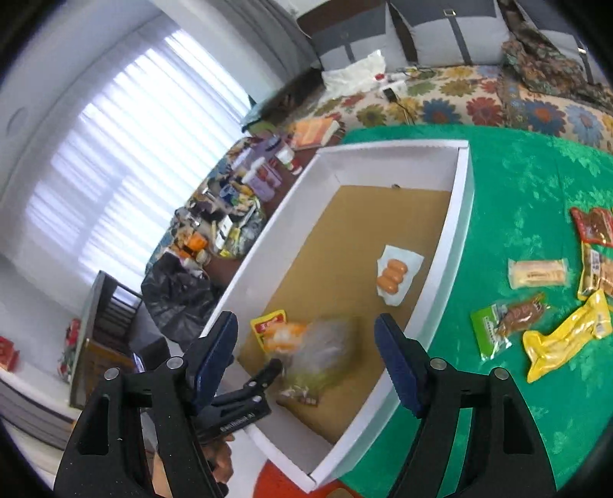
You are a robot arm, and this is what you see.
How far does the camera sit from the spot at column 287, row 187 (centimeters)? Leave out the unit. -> 83
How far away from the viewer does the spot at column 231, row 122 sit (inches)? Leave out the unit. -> 101
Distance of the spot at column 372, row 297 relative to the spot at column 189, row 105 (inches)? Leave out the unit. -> 116
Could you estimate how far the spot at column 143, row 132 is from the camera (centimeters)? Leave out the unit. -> 193
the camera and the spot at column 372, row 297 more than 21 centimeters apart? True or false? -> True
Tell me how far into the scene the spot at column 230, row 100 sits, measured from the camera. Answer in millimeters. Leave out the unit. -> 2462
